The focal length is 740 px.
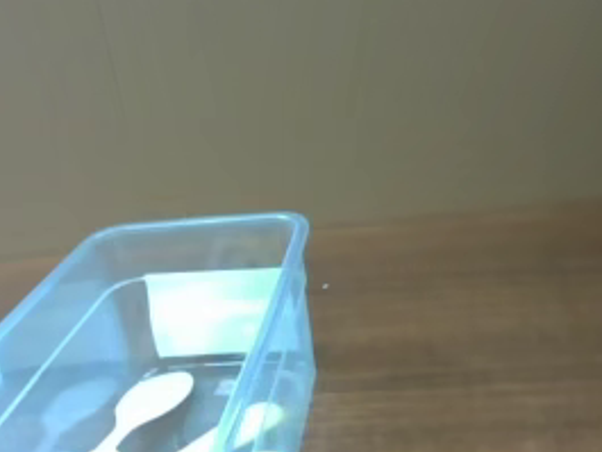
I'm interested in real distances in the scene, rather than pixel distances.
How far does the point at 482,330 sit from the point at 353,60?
0.787ft

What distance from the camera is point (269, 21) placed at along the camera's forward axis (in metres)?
0.569

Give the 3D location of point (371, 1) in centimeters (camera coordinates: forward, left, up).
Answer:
(55.3, -5.4, 16.9)

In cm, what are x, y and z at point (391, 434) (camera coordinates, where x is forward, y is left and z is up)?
(38.4, -4.8, -11.0)

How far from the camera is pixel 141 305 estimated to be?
456mm

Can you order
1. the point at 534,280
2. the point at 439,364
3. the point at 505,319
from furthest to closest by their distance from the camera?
the point at 534,280, the point at 505,319, the point at 439,364

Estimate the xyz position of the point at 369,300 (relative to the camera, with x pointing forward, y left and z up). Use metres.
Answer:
(0.513, -0.049, -0.052)

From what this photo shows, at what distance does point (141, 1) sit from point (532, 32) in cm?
29.8

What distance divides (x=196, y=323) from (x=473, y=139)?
0.910 ft

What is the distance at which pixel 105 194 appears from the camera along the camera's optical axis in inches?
25.55

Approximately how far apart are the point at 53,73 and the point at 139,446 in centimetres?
33.5

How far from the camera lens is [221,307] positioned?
17.73 inches

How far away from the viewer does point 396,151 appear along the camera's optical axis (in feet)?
1.982

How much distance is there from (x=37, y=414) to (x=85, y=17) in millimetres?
328

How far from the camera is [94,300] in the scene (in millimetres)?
432

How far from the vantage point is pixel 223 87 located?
0.596m

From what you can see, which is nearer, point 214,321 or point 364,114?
point 214,321

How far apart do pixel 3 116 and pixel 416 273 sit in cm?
36.1

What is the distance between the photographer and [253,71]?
58.8 centimetres

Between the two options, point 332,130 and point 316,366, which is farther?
point 332,130

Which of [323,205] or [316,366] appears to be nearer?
[316,366]

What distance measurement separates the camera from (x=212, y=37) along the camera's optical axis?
57.9cm

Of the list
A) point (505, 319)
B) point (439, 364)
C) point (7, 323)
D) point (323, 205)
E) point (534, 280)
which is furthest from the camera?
point (323, 205)
